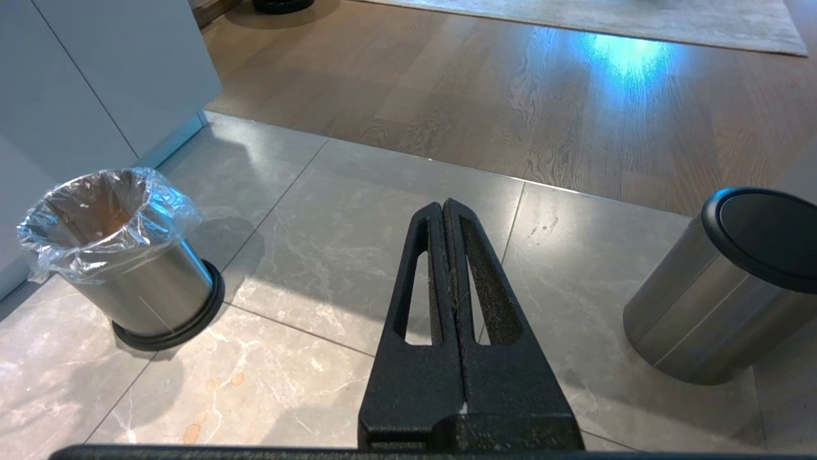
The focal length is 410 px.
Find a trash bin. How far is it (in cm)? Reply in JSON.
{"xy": [724, 299], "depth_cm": 59.4}
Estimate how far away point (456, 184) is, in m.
1.059
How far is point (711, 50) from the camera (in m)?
1.461
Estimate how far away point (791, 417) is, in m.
0.626
